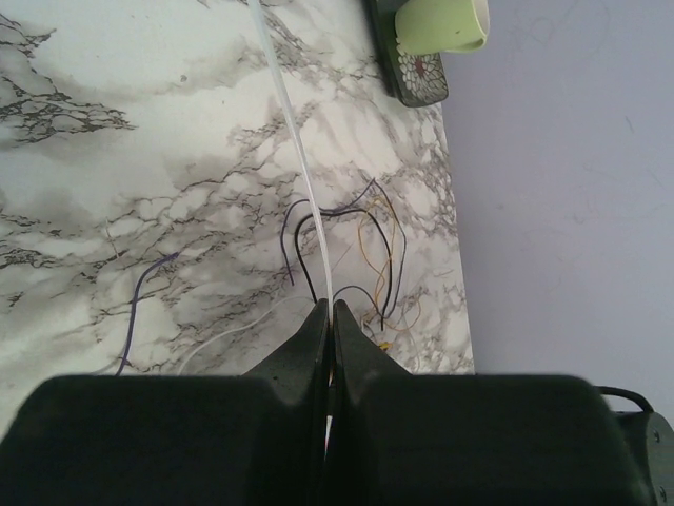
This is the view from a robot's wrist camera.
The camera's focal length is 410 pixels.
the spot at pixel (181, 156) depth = 11 in.
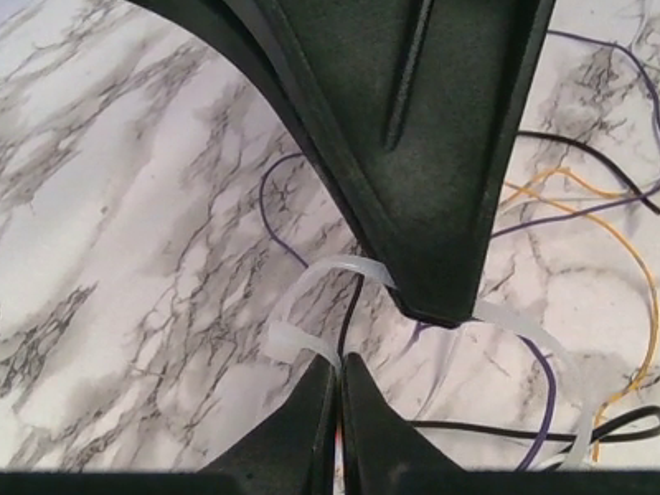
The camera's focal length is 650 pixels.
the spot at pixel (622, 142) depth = 12 in.
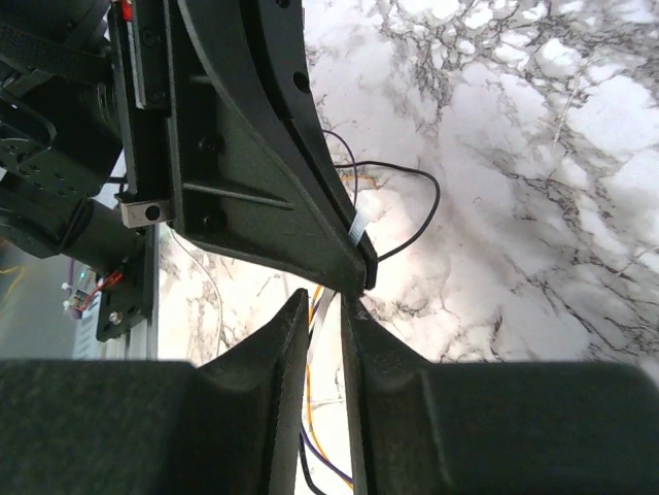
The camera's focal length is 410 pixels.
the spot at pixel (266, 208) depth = 5 in.
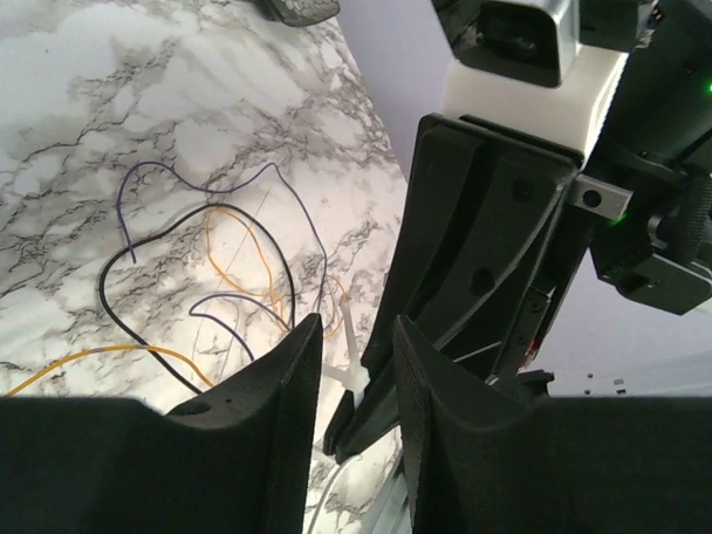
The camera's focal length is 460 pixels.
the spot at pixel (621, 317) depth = 29 in.
